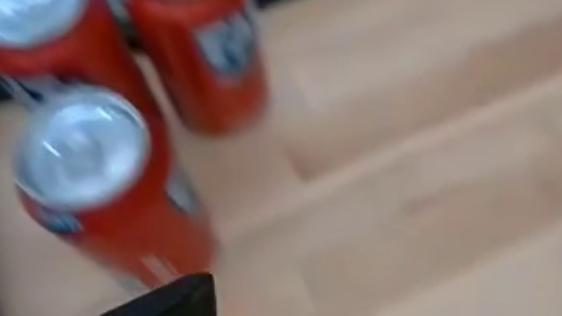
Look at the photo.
[request] Say whether point (150, 112) is located less than 500 millimetres from the camera that shot this.
[reply] yes
[request] Say whether point (486, 138) is located less than 600 millimetres from the camera that shot this.
[reply] yes
[request] Say whether point (510, 7) is located less than 700 millimetres from the camera that shot this.
[reply] yes
[request] Say whether point (194, 119) is located less than 700 millimetres from the camera that shot this.
[reply] yes
